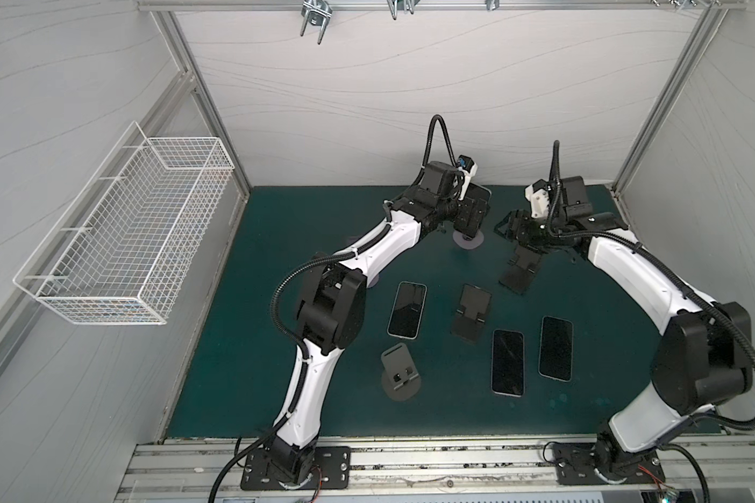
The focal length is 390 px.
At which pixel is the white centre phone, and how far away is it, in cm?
(396, 325), 93.4 cm
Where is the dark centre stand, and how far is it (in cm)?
(470, 316), 91.5 cm
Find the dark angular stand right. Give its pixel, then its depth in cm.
(518, 277), 102.0 cm
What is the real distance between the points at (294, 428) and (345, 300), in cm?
25.0
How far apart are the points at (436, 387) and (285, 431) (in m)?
0.34
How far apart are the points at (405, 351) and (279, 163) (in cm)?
71.5
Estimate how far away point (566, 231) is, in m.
0.66
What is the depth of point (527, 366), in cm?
87.7
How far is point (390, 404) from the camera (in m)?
0.83
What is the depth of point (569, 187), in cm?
69.7
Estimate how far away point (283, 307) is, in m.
0.53
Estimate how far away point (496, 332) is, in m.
0.93
